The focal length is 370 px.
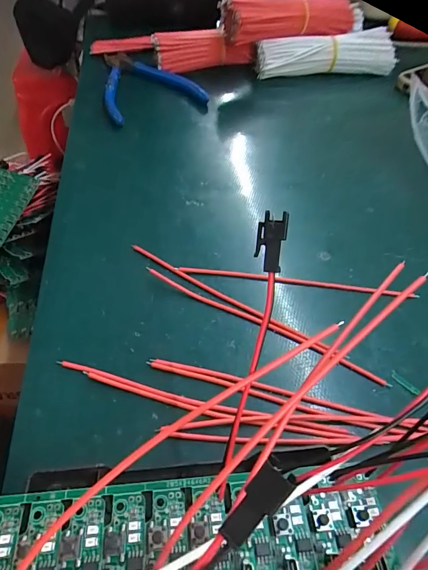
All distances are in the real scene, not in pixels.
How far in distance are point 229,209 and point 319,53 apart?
9.37 inches

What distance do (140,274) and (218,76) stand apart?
0.296 meters

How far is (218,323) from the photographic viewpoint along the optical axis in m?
0.207

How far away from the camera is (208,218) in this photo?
0.860 ft

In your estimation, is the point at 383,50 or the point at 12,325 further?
the point at 12,325

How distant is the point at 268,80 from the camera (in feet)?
1.299

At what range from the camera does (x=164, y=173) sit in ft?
0.962

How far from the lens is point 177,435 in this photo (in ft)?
0.555

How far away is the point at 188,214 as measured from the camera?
0.873 feet

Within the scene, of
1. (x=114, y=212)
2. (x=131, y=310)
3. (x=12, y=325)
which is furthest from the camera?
(x=12, y=325)

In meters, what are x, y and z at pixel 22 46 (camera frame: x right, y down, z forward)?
(-0.593, -0.738, 1.136)

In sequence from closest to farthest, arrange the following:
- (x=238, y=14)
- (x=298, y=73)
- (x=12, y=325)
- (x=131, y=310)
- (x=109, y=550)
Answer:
(x=109, y=550)
(x=131, y=310)
(x=238, y=14)
(x=298, y=73)
(x=12, y=325)

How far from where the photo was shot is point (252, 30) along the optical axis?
0.364m

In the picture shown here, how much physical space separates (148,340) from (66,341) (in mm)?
44

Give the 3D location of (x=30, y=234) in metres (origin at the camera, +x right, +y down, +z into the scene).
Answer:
(-0.259, -0.071, 0.520)

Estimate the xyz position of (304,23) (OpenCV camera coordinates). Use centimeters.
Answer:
(8.9, -25.8, 36.6)

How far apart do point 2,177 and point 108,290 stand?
0.414 m

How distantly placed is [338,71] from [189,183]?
24.9cm

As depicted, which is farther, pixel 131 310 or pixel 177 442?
pixel 131 310

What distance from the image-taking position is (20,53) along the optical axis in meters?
1.148

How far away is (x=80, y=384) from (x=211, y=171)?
193 millimetres

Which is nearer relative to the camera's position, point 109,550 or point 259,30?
point 109,550

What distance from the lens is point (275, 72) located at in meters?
0.389
